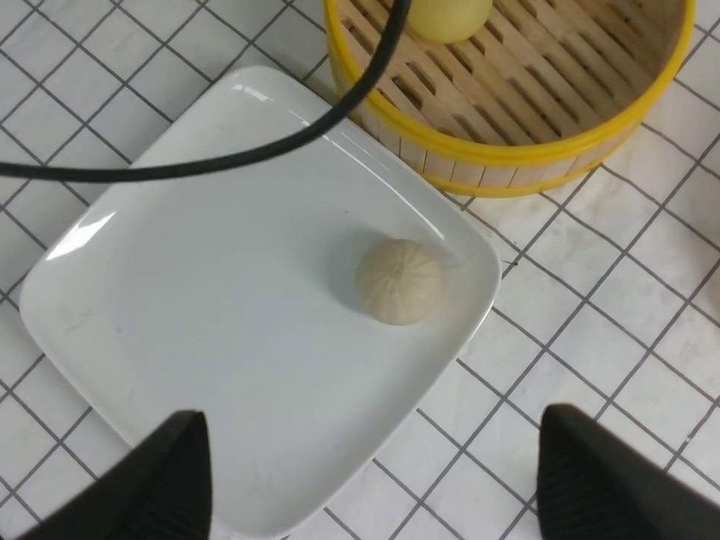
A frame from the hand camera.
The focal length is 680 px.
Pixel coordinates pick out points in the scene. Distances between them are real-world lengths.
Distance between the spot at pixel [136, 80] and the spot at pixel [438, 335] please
11.0 inches.
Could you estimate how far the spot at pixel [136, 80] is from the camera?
19.0 inches.
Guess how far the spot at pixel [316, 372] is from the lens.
16.4 inches.
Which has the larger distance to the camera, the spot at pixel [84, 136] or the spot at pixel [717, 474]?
The spot at pixel [84, 136].
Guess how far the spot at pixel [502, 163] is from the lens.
15.5 inches.
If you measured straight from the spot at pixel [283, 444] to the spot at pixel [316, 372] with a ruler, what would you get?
1.8 inches.
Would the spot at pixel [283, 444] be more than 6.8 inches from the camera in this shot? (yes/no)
Yes.
